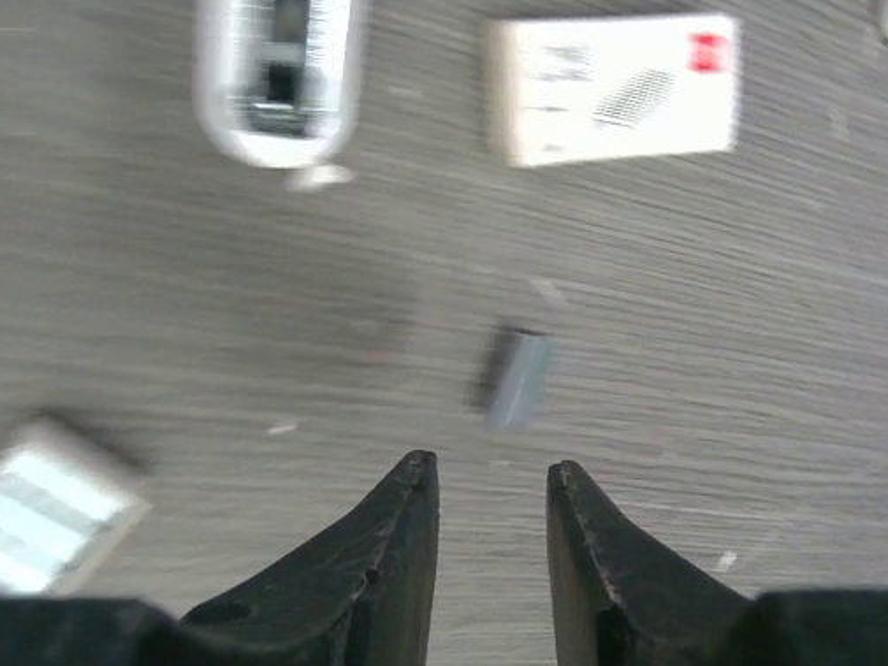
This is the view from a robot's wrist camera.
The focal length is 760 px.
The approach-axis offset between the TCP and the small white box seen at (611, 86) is 7.6 cm.
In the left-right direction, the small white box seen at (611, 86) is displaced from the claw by 2.6 cm right.
